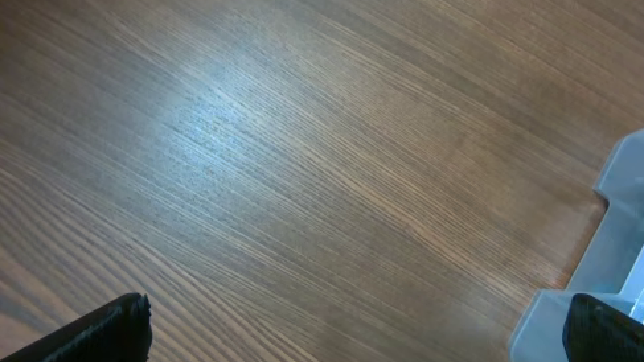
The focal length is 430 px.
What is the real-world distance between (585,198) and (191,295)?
34.2 centimetres

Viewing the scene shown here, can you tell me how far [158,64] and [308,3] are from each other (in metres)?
0.14

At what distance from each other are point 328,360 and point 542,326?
173 millimetres

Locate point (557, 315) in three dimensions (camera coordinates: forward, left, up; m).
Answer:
(0.328, -0.187, -0.107)

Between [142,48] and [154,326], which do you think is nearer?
[154,326]

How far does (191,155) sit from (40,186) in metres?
0.12

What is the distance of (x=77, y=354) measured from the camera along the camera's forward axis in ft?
0.25

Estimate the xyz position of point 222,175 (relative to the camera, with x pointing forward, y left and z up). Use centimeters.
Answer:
(35.6, 7.9, 0.5)

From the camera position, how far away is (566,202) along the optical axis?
360mm

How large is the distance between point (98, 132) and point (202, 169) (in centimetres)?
8.8

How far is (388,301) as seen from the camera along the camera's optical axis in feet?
1.14

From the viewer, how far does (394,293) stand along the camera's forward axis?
349mm

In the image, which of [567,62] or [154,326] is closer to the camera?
[154,326]

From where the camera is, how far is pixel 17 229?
34.7cm

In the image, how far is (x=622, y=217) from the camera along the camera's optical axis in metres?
0.35

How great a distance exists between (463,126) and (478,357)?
19.3 cm

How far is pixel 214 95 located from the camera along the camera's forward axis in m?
0.36

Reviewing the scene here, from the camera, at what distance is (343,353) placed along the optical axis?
0.34 meters

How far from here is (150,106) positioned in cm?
36.0

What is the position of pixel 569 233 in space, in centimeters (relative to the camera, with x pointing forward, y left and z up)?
(35.7, -21.6, -4.6)
